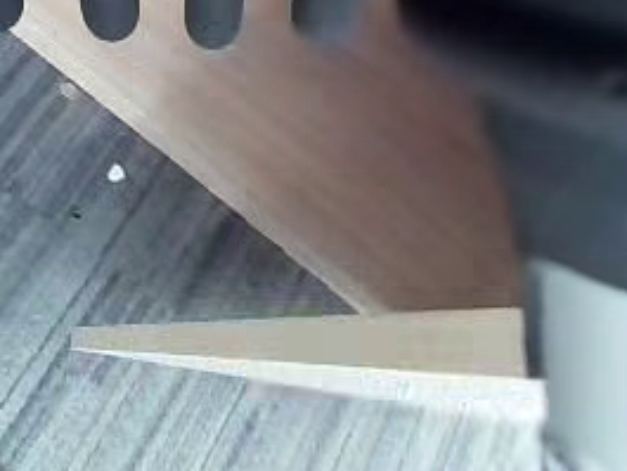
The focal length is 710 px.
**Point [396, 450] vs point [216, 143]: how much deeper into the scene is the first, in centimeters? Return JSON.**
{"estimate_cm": 9.9}

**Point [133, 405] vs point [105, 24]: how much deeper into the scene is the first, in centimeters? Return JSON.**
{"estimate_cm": 46.3}

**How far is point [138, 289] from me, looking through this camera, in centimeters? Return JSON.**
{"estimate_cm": 63.4}

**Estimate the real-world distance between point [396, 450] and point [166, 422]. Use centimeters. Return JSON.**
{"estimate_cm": 24.4}

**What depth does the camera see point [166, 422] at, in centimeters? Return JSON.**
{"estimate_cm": 63.5}

